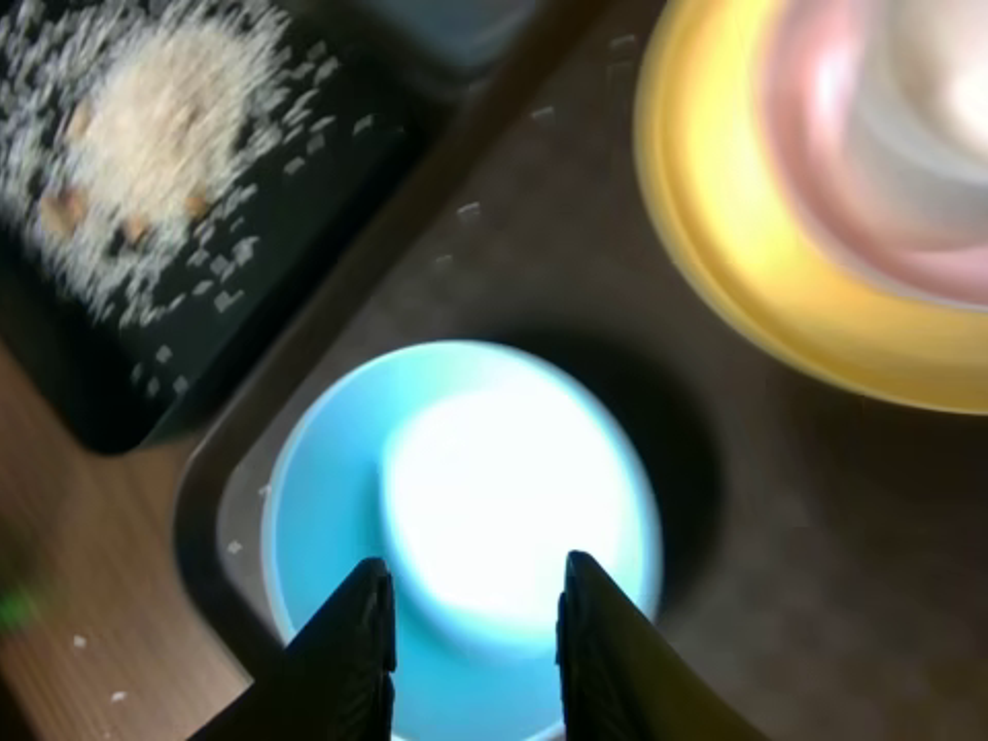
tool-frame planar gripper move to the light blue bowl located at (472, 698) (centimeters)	0.3 to the right; 12.6 down
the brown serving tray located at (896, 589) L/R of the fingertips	right
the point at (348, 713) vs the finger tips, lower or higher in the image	lower
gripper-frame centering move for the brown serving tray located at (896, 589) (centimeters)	13.1 to the right; 7.3 down
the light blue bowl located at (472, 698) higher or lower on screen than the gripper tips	lower
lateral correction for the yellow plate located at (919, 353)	right
